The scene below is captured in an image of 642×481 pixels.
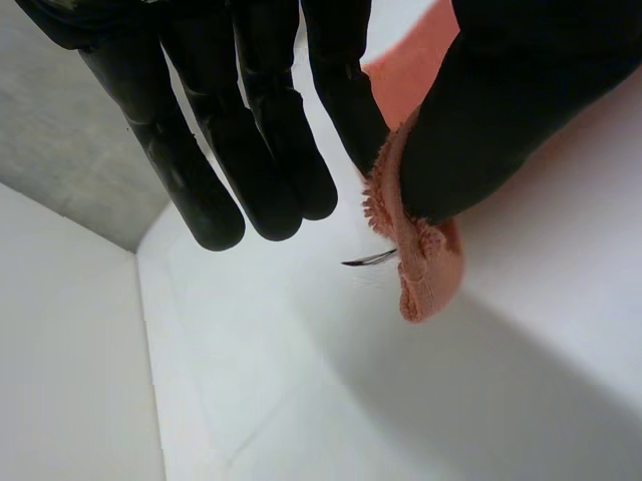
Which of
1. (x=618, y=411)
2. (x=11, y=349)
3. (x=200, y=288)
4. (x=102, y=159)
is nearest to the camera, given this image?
(x=618, y=411)

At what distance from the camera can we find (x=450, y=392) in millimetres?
211

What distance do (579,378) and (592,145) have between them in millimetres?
138

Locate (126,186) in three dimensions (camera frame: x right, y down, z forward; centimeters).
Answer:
(-34.4, -10.1, 69.2)

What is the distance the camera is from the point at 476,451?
18.8 cm

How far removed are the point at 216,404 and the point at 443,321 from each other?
21.4 cm

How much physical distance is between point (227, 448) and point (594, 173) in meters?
0.31

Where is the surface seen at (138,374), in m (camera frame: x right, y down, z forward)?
(-0.209, 0.149, 0.447)

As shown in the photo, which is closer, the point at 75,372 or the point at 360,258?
the point at 360,258

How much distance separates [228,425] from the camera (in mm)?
314

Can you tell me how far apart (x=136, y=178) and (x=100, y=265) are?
0.576 ft

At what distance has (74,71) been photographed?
23.36 inches

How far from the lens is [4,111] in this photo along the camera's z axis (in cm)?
57.7

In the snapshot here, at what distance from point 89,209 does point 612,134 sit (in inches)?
28.81

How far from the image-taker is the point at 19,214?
0.56 metres

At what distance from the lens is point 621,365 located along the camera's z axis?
0.17 m

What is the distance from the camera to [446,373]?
21.7 cm

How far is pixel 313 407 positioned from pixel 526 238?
6.82 inches

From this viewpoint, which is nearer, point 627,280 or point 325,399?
point 627,280

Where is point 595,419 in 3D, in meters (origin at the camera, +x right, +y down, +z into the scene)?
(0.117, 0.075, 0.167)

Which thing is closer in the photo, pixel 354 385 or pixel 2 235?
pixel 354 385

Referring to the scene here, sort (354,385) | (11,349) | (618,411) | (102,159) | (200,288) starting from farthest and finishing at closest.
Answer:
1. (102,159)
2. (200,288)
3. (11,349)
4. (354,385)
5. (618,411)

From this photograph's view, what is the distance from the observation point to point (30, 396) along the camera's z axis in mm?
338
